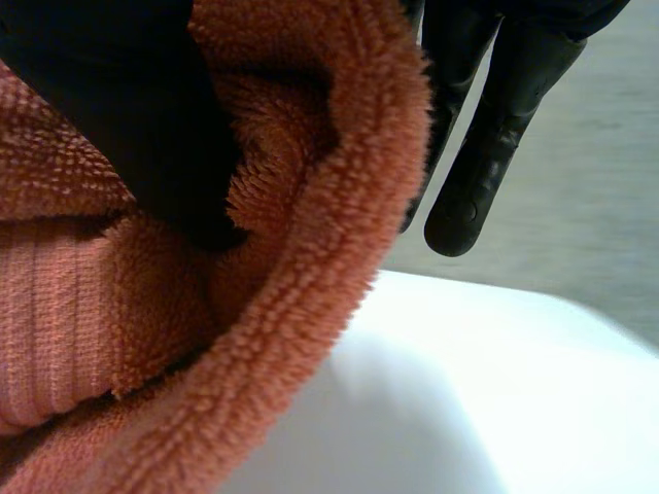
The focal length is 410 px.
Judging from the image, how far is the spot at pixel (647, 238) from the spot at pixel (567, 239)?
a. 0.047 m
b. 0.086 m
b
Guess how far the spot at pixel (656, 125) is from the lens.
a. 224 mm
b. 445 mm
b
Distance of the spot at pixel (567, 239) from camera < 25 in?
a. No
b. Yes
b
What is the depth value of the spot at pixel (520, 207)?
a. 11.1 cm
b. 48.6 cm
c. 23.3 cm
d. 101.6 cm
b
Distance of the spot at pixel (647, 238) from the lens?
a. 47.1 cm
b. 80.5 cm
a
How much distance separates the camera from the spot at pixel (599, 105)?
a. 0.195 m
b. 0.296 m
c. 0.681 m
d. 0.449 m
d
